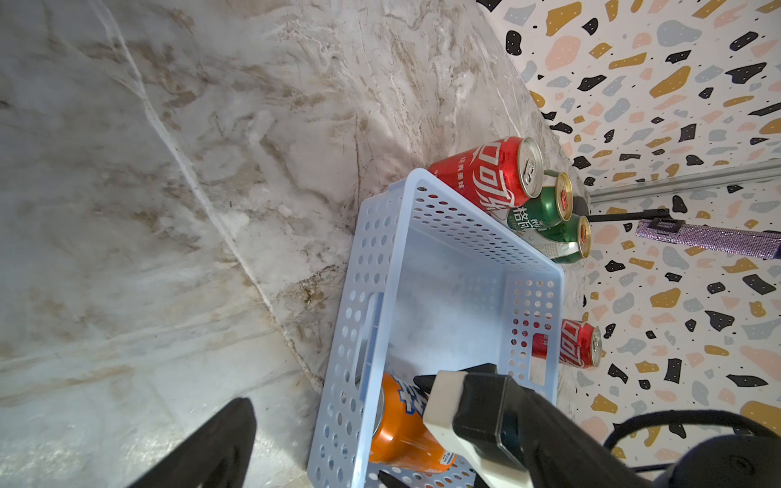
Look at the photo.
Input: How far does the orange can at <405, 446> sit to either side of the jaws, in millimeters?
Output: The lateral shift required before the jaws line up with the orange can at <405, 446> is 15 millimeters right.
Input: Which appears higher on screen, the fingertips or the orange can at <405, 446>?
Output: In the photo, the fingertips appear higher than the orange can at <405, 446>.
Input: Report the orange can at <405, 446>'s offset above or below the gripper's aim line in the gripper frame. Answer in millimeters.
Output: For the arm to point straight at the orange can at <405, 446>, its up/down shift in the gripper frame is 131 millimeters down.
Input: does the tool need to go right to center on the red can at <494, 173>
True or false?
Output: true
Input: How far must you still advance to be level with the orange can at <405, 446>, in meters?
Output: In the pointing direction, the distance still to close between the jaws and the orange can at <405, 446> is 0.064 meters.
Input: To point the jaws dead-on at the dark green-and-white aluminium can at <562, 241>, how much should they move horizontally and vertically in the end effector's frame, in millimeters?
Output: In the gripper frame, pointing the fingers straight at the dark green-and-white aluminium can at <562, 241> calls for a shift of 228 millimeters right and 57 millimeters down.
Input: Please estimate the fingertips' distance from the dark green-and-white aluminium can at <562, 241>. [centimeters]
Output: From the end effector fingertips to the dark green-and-white aluminium can at <562, 241> it is 34.9 centimeters.
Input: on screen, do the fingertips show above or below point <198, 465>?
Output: The fingertips appear above point <198, 465> in the picture.
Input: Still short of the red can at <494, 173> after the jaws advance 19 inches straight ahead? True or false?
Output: false
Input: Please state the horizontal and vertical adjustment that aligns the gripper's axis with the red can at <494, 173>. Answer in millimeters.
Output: The in-plane displacement from the gripper axis to the red can at <494, 173> amounts to 101 millimeters right and 36 millimeters up.
